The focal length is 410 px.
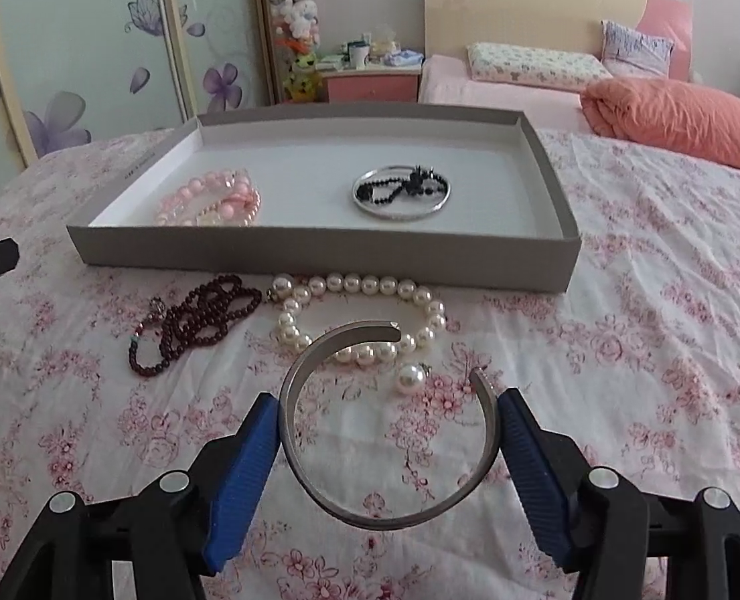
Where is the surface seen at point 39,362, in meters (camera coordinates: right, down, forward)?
(-0.200, 0.039, 0.188)

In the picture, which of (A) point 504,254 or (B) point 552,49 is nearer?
(A) point 504,254

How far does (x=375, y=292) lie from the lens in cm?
21.2

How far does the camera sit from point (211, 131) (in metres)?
0.381

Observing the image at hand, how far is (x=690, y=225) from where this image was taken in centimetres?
24.6

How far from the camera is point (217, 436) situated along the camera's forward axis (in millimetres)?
158

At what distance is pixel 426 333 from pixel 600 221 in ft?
0.550

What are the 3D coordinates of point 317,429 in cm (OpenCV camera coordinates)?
(-2.1, 5.2, 15.9)

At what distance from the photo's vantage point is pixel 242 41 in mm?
1702

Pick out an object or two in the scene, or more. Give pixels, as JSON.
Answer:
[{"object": "open cuff bangle", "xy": [390, 429]}]

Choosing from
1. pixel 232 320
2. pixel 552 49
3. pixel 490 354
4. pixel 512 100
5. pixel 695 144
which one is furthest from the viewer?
pixel 552 49

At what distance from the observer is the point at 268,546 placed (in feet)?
0.406

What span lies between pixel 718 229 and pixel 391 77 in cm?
177.4

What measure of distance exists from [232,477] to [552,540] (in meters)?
0.068

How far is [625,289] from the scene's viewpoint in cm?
20.2

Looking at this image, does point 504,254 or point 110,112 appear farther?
point 110,112

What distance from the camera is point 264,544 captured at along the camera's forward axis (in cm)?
12.4

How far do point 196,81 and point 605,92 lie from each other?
154.6 cm
